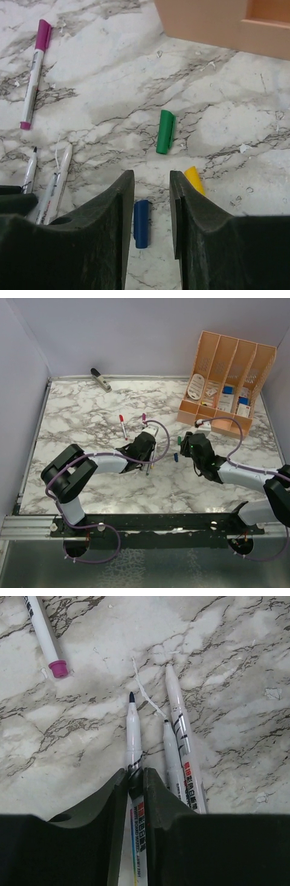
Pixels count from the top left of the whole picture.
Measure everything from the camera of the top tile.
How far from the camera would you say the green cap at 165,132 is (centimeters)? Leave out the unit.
22.3
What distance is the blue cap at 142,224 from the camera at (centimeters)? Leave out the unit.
21.0
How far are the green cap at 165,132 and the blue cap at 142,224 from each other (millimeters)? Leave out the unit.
85
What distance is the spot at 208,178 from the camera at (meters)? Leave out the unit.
0.211
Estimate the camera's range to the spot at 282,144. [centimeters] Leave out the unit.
19.7
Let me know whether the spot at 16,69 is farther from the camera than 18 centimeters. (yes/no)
yes
